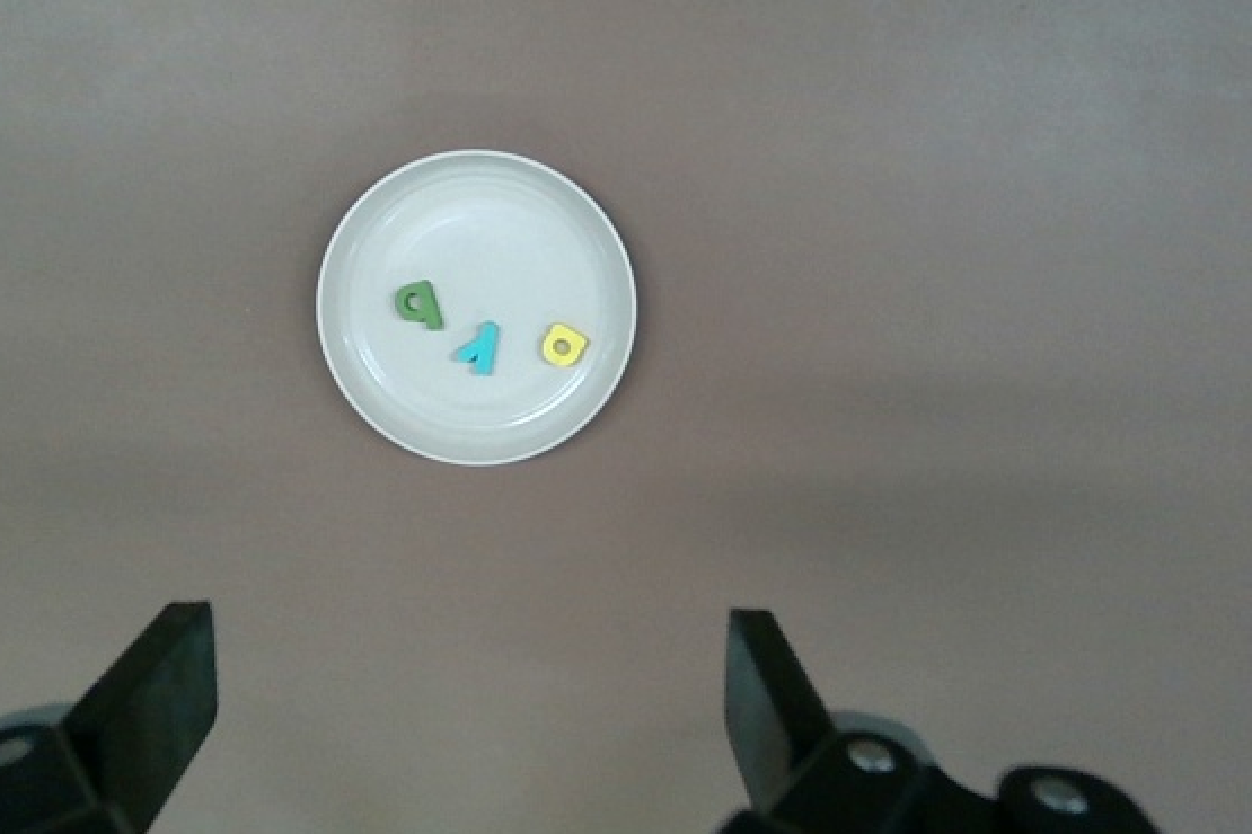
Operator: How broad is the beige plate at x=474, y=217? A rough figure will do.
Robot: Approximately 20cm
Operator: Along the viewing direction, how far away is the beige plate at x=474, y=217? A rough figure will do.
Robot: Approximately 56cm
